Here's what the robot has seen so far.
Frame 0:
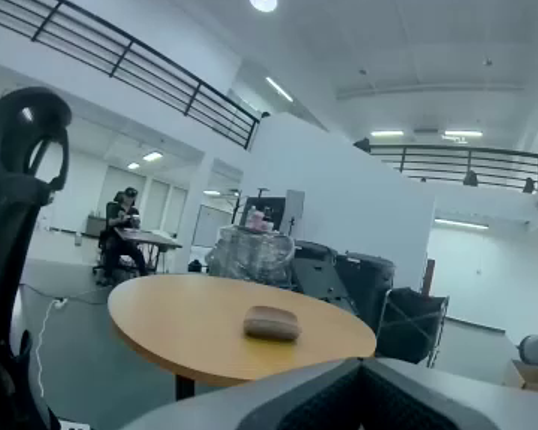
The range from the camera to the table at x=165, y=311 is 0.66 metres.
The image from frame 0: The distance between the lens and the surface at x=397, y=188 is 2.60 metres.
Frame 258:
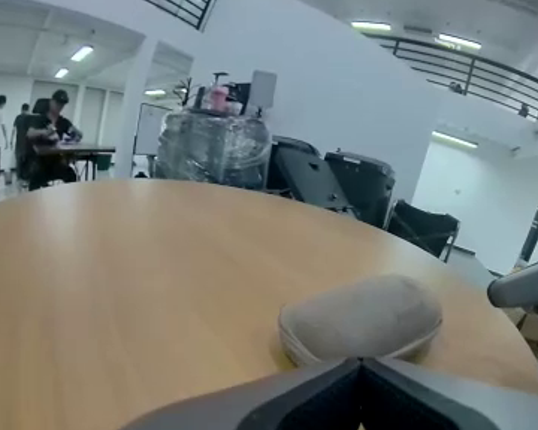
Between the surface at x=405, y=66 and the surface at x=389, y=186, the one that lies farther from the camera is the surface at x=405, y=66.
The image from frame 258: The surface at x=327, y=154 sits 1.65 metres from the camera.
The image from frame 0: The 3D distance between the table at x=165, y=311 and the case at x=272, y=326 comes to 0.33 metres.
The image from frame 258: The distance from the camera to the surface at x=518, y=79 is 2.02 metres.
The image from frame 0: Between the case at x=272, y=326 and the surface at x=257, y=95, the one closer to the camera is the case at x=272, y=326.
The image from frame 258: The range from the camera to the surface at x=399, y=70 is 1.96 metres.
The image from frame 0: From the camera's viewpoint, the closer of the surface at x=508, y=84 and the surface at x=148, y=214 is the surface at x=508, y=84.
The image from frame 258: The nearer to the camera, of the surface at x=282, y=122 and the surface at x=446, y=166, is the surface at x=282, y=122.
